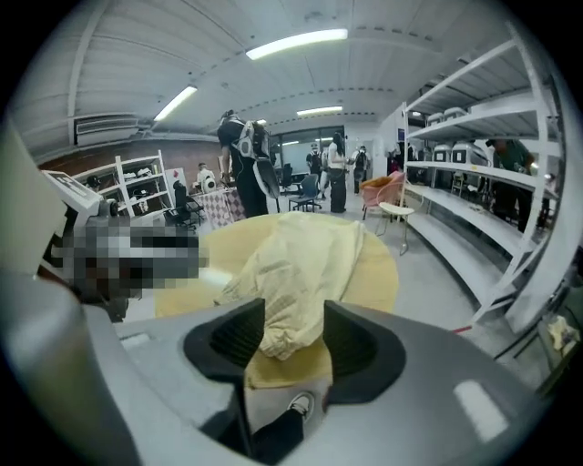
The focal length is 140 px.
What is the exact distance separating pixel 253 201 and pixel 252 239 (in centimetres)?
115.7

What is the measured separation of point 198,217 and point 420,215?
4.85 metres

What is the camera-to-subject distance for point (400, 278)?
1.03 metres

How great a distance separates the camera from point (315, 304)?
181 millimetres

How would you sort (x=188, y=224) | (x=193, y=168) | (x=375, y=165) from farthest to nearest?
1. (x=375, y=165)
2. (x=193, y=168)
3. (x=188, y=224)

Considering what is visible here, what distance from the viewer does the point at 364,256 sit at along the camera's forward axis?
28.8 cm

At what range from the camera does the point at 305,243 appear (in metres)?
0.32

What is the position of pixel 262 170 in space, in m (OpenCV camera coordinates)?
(-0.324, -0.633, 1.348)

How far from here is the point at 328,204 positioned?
3.44 m

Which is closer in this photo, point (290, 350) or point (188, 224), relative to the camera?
point (290, 350)

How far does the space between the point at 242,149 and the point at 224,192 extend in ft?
1.58

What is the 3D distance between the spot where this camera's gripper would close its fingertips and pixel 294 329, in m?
0.08

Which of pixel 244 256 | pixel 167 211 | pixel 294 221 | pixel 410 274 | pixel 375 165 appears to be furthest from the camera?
pixel 375 165

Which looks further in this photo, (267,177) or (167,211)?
(167,211)

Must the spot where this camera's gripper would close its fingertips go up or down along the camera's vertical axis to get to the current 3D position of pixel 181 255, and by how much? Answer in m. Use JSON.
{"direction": "up", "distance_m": 0.026}

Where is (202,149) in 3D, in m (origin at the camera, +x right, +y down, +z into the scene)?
(-3.035, -2.714, 3.672)

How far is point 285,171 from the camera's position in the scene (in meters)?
4.94

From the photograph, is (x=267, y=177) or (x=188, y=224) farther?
(x=188, y=224)

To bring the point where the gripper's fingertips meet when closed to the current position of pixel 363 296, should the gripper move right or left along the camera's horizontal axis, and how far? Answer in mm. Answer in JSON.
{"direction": "right", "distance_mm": 118}

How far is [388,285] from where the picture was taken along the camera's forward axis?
20.5 cm

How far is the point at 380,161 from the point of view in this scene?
408.5 cm

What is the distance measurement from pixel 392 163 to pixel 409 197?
3010 millimetres

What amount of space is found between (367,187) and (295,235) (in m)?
2.27

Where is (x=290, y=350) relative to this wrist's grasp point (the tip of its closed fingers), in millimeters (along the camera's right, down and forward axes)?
(3, 91, 27)

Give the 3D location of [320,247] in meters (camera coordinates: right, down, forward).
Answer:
(0.060, 0.037, 0.308)

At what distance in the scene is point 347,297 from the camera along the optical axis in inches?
7.72

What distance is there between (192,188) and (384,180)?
4908mm
